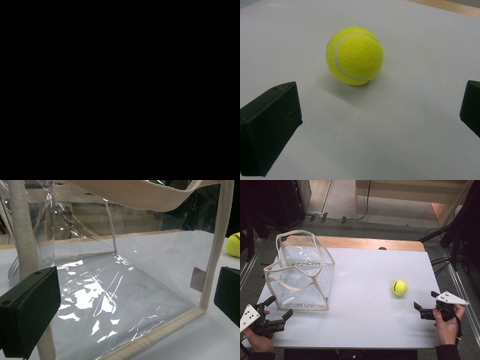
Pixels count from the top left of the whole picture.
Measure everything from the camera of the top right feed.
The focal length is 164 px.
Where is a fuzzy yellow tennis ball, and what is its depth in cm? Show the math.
Pixel: (355, 55)
Endpoints: (330, 40), (378, 72)
Span in pixels = √((378 - 330)² + (72 - 40)²) = 58 px
Actual span ≈ 6.1 cm
Depth = focal length × actual span / span in pixels = 164 × 6.1 / 58 = 17.2 cm
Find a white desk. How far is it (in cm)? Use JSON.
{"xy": [435, 48], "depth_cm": 25.0}
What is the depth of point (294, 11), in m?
0.326
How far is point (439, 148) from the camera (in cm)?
14.9
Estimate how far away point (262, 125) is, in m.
0.060
